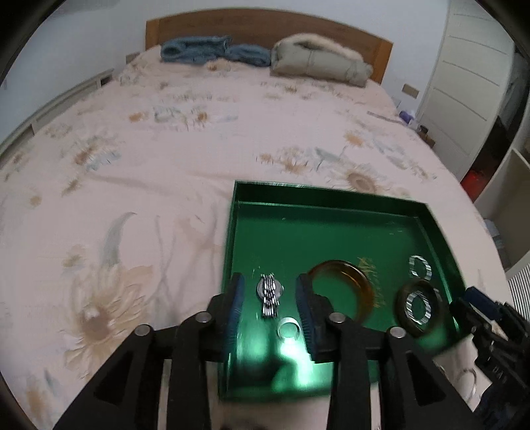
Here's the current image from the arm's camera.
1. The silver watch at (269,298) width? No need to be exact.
2cm.
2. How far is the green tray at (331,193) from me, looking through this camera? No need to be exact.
24cm.
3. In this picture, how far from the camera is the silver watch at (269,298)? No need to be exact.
17cm.
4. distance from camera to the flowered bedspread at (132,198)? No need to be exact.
22cm.
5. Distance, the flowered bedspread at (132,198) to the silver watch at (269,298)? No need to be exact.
21cm.
